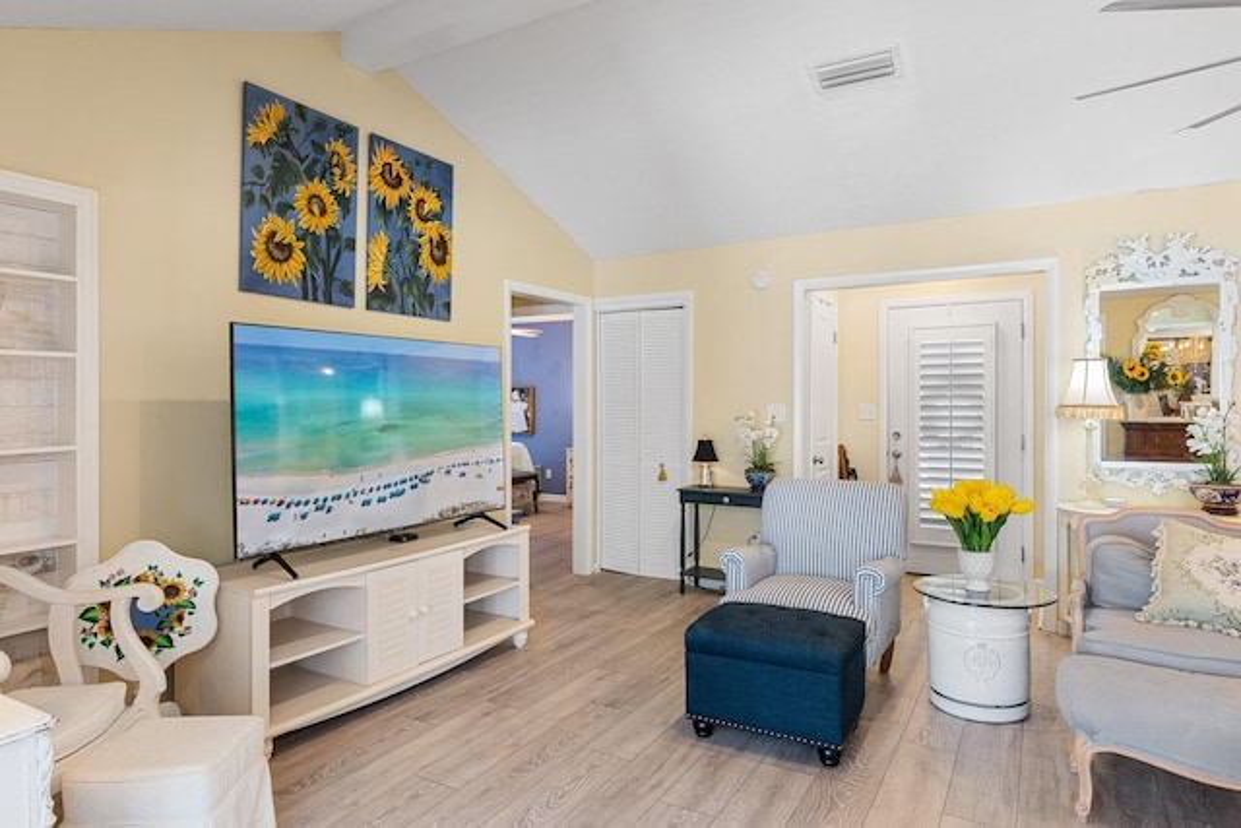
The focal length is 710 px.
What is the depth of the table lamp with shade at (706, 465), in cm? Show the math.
Edges: (711, 438), (700, 483)
Physical size ≈ 32.8 cm
Apparent size = √((711 − 700)² + (483 − 438)²) = 46 px
Distance from the camera = focal length × physical size ÷ apparent size = 710 × 32.8 ÷ 46 = 506.3 cm
